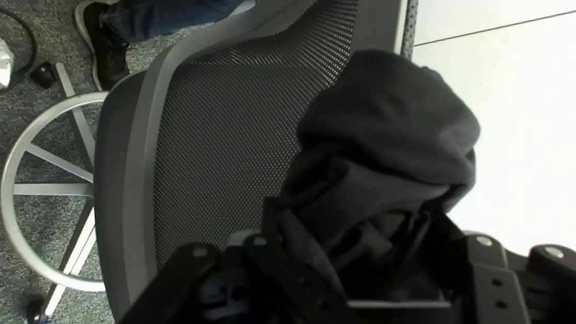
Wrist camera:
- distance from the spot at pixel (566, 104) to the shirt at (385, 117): 1170 mm
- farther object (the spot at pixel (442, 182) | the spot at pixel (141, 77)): the spot at pixel (141, 77)
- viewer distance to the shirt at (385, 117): 134 mm
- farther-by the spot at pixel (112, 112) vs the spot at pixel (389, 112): 338 mm
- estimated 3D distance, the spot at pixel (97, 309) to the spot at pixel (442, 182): 1323 mm
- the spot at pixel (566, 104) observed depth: 1048 mm
